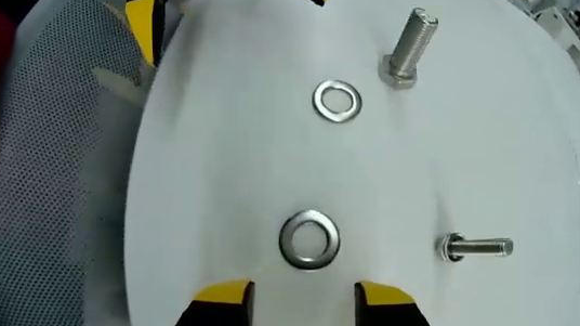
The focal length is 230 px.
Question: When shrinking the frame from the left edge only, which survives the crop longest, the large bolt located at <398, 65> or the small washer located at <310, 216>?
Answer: The large bolt.

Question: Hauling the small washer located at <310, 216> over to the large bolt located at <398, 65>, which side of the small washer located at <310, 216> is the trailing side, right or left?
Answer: Left.

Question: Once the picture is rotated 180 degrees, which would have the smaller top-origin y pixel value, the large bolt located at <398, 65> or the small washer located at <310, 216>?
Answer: The small washer.

